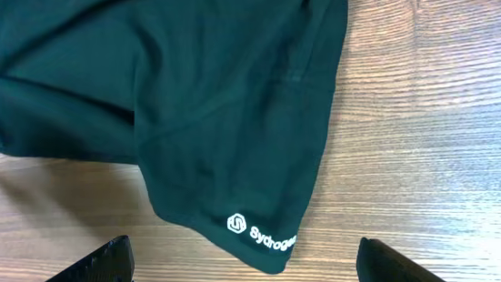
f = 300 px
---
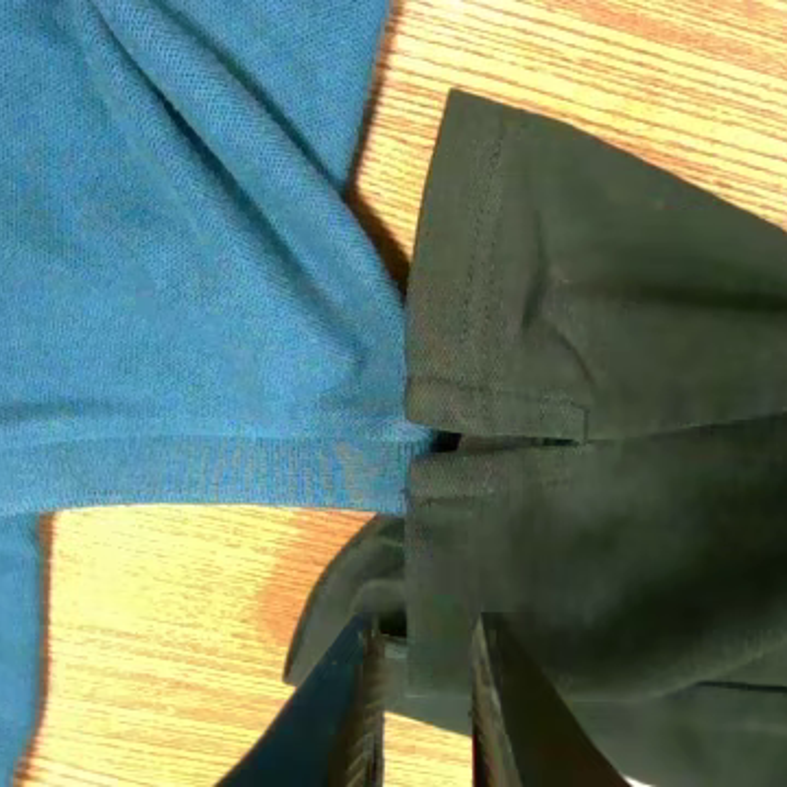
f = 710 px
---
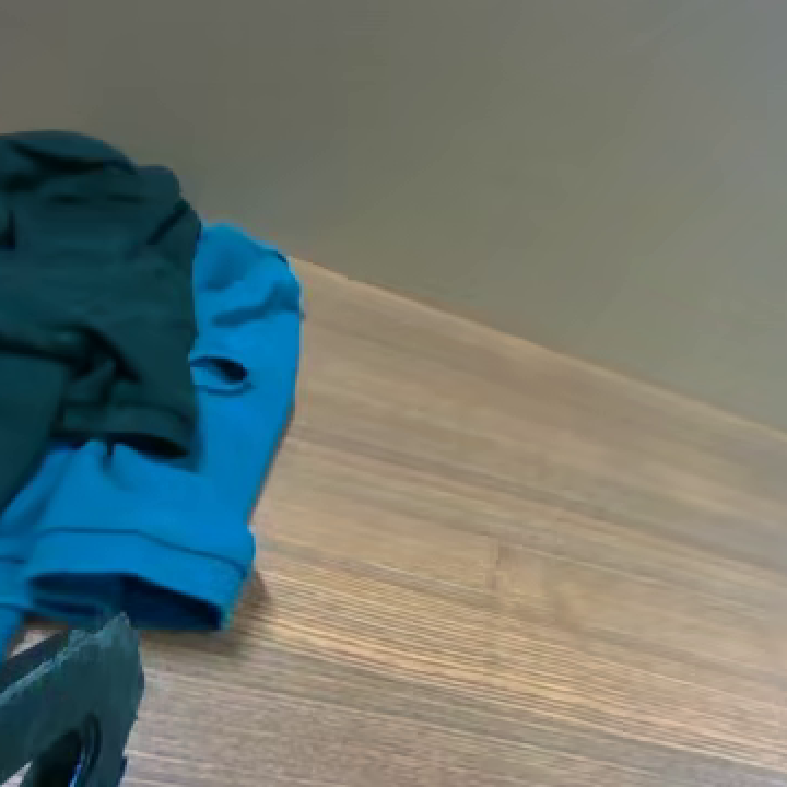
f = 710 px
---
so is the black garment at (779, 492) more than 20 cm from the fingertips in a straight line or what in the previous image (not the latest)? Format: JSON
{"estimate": false}
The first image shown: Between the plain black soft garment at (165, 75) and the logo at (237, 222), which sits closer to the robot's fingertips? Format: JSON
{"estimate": "logo"}
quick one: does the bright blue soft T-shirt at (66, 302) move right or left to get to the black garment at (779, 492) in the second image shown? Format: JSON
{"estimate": "right"}
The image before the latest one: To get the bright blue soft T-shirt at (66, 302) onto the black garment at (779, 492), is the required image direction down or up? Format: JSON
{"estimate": "down"}
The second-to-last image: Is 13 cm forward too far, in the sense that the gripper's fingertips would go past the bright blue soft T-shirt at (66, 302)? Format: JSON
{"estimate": true}
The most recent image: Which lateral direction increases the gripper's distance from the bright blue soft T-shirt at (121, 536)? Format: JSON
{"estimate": "right"}
